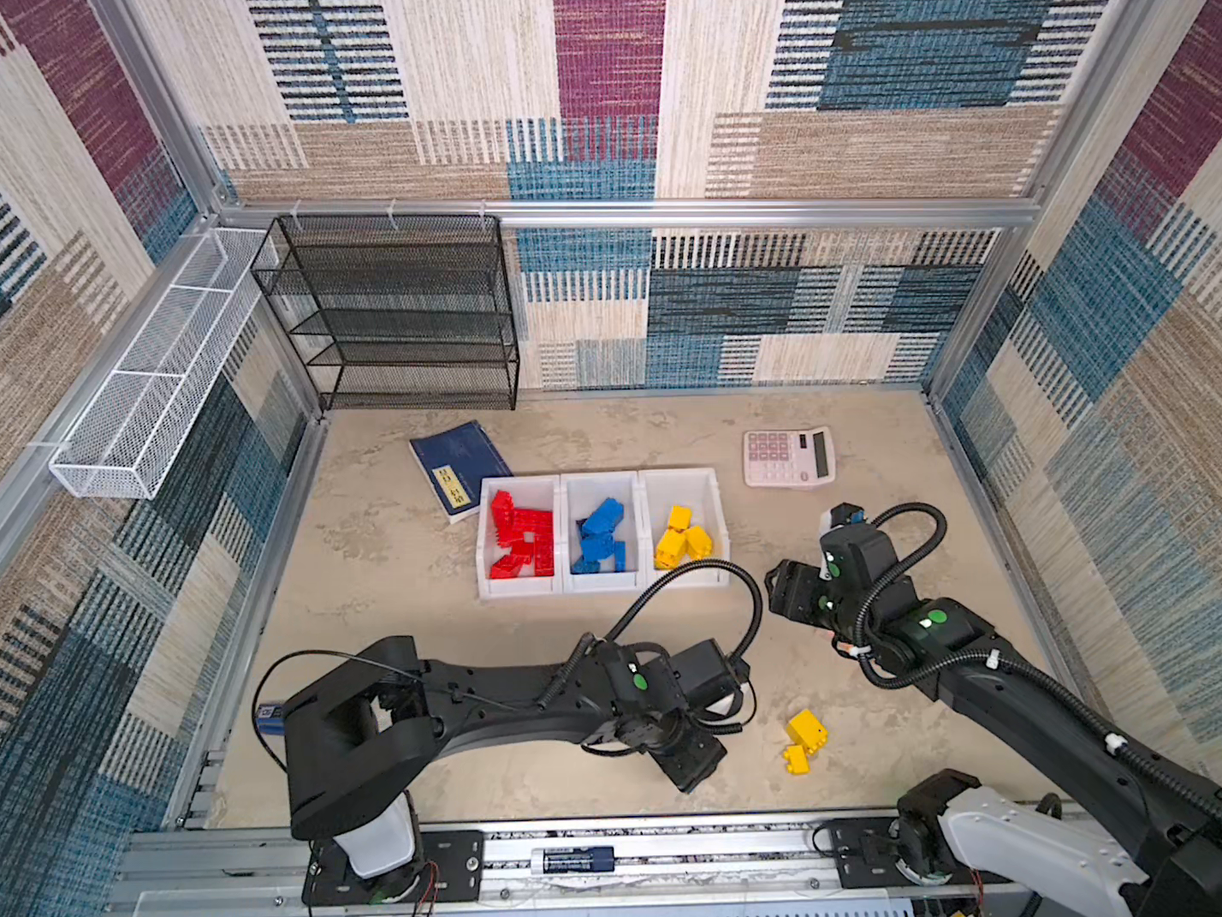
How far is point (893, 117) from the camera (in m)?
0.880
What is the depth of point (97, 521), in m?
0.733
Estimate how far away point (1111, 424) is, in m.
0.844
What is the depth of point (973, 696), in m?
0.539
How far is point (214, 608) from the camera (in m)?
0.939
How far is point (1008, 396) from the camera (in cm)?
105.6
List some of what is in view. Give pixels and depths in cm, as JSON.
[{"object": "white wire mesh basket", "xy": [121, 446], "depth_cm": 71.0}, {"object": "black wire shelf rack", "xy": [384, 311], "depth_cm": 111.4}, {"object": "yellow lego large brick", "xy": [811, 735], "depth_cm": 81.5}]
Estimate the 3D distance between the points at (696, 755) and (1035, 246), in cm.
89.4
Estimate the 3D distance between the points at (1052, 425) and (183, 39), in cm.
126.8
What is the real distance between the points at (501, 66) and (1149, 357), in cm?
86.7
